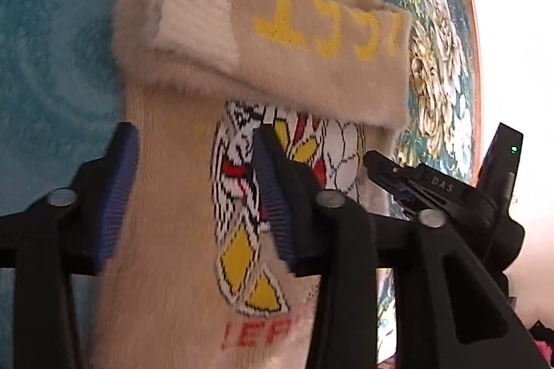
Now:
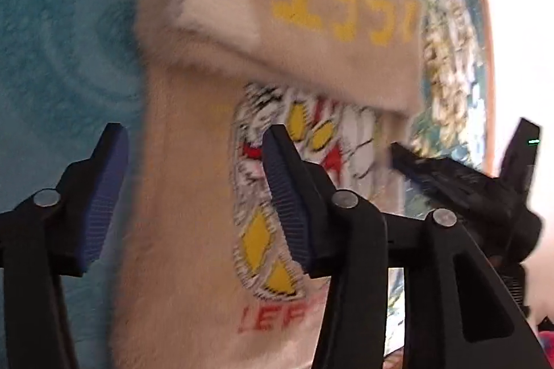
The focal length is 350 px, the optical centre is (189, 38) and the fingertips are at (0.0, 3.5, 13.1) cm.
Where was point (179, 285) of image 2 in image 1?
[160, 303]
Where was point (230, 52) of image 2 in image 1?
[210, 71]
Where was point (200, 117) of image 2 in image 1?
[179, 137]
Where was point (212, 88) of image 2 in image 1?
[191, 108]
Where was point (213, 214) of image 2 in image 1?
[194, 233]
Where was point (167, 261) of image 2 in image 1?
[147, 280]
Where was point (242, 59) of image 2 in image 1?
[222, 78]
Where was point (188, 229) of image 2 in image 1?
[168, 248]
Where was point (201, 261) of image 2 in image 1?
[182, 279]
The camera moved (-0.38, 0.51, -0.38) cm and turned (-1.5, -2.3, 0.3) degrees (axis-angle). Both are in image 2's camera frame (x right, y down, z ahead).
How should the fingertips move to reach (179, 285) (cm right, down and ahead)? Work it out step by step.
Match in image 1: (160, 303)
Lens distortion: too large to triangulate
Depth by eye ≈ 17.1 cm
Right of the camera ≈ -0.6 cm
Down from the camera ≈ 14.8 cm
From the fingertips = (right, down, depth) − fingertips = (-0.6, 14.8, 17.1) − (0.0, 3.5, 13.1) = (-0.6, 11.3, 4.0) cm
Would closing now pinch that exact spot? no
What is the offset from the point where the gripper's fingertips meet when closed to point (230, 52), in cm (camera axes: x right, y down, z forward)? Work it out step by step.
Match in image 1: (210, 71)
Lens distortion: small
Corrected for the turn = (210, 71) rotated by (1.5, 2.3, -0.3) degrees = (224, 62)
Parallax in y = 62 − 52 = 10 px
Pixels from centre = 62 − 38 = 24 px
Depth = (focal length × move down − pixels from centre × move ahead) / parallax = (350 × 0.51 − 24 × (-0.38)) / 10 = (178.5 − (-9.12)) / 10 = 187.62 / 10 = 18.8 cm
Right of the camera = (x − centre x) × depth / focal length = (230 − 189) × 18.8 / 350 = 2.2 cm
Down from the camera = (y − centre y) × depth / focal length = (52 − 38) × 18.8 / 350 = 0.8 cm
From the fingertips = (right, down, depth) − fingertips = (2.2, 0.8, 18.8) − (0.0, 3.5, 13.1) = (2.2, -2.7, 5.7) cm
Would closing now pinch that exact spot? no
